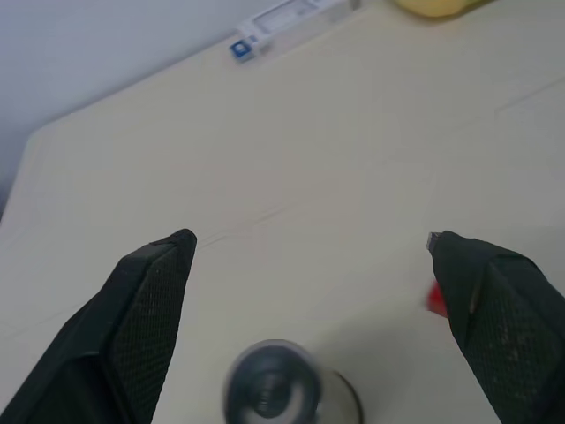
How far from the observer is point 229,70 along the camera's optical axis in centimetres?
51.0

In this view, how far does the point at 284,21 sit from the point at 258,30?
0.042m

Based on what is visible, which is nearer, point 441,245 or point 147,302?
point 147,302

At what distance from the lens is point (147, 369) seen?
6.8 centimetres

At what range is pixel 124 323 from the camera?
0.199 feet

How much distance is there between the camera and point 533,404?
62 millimetres

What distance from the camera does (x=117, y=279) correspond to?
0.069 m

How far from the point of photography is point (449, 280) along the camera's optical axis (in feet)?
0.284

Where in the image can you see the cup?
(282, 397)

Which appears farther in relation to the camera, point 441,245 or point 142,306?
point 441,245

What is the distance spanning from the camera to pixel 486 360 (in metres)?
0.074

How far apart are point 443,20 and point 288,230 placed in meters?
0.322

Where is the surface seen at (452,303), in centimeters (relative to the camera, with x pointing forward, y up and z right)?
(8.7, -2.3, 4.3)

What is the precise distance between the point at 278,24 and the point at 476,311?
1.699 feet

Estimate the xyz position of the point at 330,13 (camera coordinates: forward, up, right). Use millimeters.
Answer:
(484, 281, 67)

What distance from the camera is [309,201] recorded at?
1.003 ft

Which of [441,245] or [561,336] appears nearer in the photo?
[561,336]

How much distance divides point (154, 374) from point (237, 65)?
50.6 centimetres
